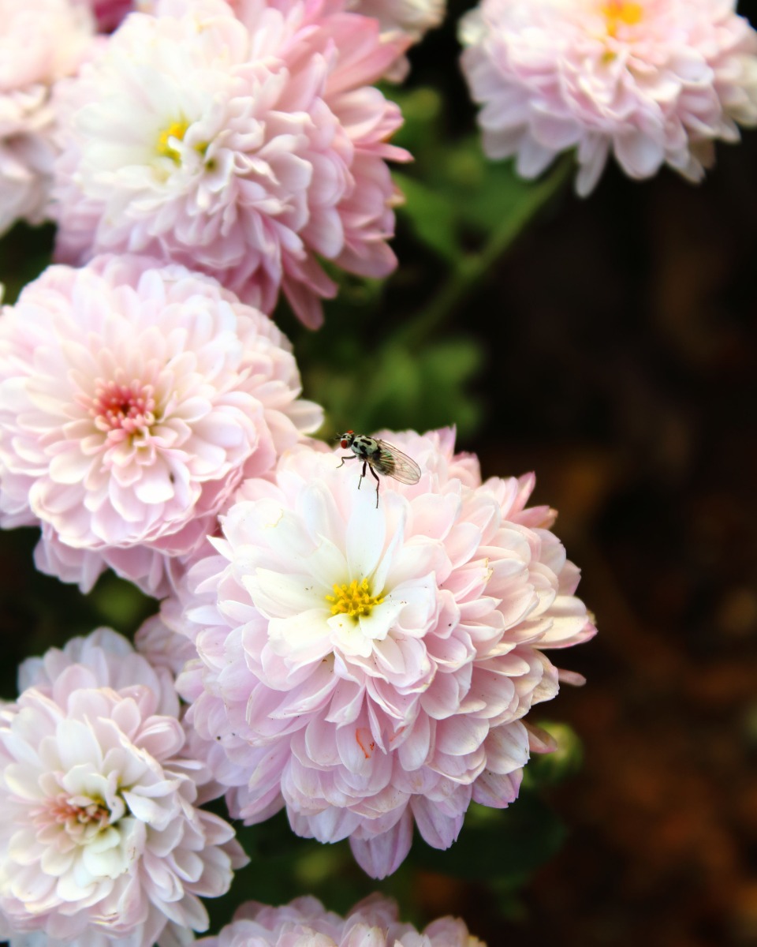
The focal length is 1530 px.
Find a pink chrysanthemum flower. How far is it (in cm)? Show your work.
Location: (375, 647)
Opposite edges: (255, 821), (478, 477)
Apparent span = sqrt((478 - 255)**2 + (821 - 477)**2) = 410 px
Actual span ~ 3.9 cm
Distance from the camera = focal length * actual span / apparent span = 1530 * 3.9 / 410 = 14.6 cm
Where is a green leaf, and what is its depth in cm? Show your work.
Location: (497, 842)
Opposite edges: (415, 865), (561, 823)
Apparent span = sqrt((561 - 415)**2 + (865 - 823)**2) = 152 px
Actual span ~ 1.8 cm
Distance from the camera = focal length * actual span / apparent span = 1530 * 1.8 / 152 = 18.1 cm
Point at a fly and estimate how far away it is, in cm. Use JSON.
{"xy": [378, 459], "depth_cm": 14.6}
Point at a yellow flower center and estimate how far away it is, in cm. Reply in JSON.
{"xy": [353, 598], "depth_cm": 14.7}
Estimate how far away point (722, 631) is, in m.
0.258
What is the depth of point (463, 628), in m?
0.142
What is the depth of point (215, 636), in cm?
14.6
